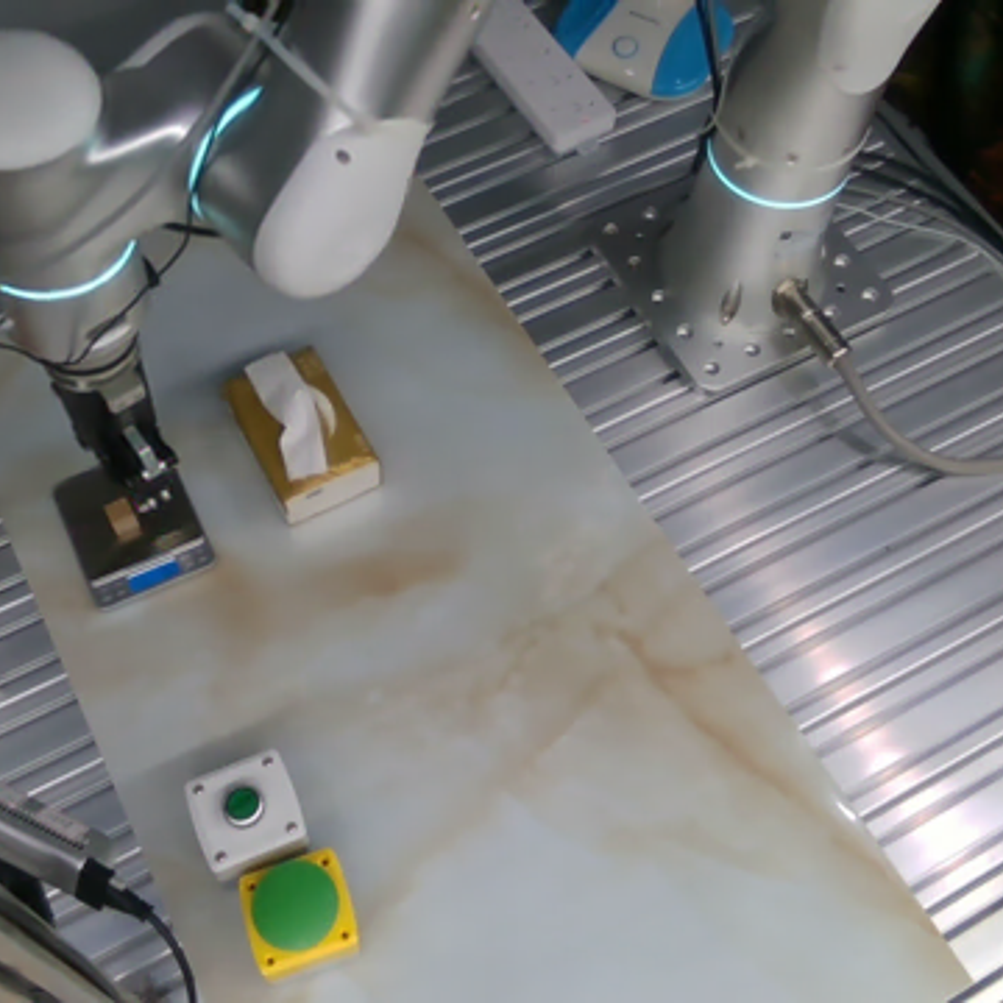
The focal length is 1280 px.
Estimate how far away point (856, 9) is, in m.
0.881
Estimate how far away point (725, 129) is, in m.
1.056
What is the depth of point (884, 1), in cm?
88.2
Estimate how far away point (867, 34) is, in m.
0.908
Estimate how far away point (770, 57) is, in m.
0.975
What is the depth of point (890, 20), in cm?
90.7
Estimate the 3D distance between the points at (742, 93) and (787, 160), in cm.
6.5
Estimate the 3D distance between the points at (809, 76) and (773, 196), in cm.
12.9
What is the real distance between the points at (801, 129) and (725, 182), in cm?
9.7
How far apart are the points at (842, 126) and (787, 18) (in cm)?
11.1
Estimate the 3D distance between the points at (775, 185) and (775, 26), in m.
0.143
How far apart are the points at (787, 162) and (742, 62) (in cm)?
8.8
